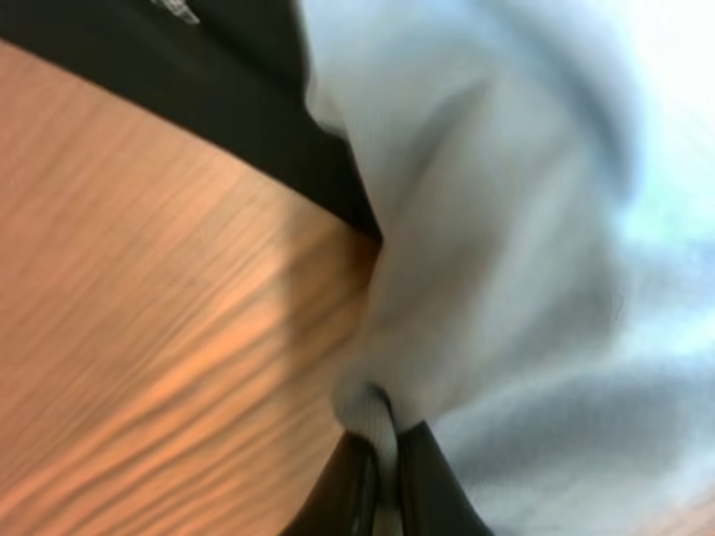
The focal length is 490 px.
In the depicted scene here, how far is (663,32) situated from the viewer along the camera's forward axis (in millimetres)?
122

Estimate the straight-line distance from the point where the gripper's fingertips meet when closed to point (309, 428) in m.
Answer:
0.070

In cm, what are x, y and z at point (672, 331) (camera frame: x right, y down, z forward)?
(9.7, 2.0, 14.2)

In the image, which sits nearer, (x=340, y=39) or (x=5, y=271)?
(x=340, y=39)

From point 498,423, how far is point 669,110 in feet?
0.335

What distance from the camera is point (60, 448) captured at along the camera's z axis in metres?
0.165

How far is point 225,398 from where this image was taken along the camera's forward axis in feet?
0.519

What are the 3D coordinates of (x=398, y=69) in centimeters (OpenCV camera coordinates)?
(1.1, -5.2, 12.6)

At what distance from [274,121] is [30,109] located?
0.224 feet

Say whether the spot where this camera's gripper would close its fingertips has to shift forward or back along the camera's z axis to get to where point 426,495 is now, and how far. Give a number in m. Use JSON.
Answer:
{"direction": "back", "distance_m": 0.033}

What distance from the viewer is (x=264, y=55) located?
0.425ft

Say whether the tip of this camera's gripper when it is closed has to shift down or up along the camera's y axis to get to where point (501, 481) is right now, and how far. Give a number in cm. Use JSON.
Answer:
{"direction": "down", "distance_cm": 3.4}

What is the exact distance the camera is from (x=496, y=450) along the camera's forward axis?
0.488ft

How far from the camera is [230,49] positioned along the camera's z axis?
13.0cm

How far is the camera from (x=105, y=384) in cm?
15.9

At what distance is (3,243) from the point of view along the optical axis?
0.148 m

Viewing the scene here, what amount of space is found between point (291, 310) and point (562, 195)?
0.086 meters

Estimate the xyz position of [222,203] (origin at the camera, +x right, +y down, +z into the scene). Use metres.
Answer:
(-0.039, -0.019, 0.143)

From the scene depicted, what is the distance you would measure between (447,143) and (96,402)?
0.137 metres

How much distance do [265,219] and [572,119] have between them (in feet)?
0.299

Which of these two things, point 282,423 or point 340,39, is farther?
point 282,423

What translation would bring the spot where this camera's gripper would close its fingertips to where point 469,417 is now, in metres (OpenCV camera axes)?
(0.028, 0.010, 0.048)

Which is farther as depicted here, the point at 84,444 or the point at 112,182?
the point at 84,444

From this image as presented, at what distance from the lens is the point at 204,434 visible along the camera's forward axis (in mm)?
162

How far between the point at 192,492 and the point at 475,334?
0.111 meters
